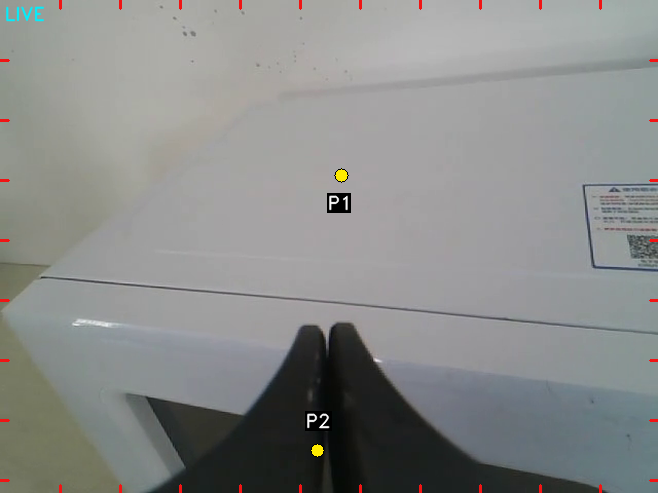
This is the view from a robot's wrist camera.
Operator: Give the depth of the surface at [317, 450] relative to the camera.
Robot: 6.9 cm.
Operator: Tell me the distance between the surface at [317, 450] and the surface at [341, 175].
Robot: 25.2 cm.
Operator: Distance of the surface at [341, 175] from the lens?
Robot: 31.4 cm.
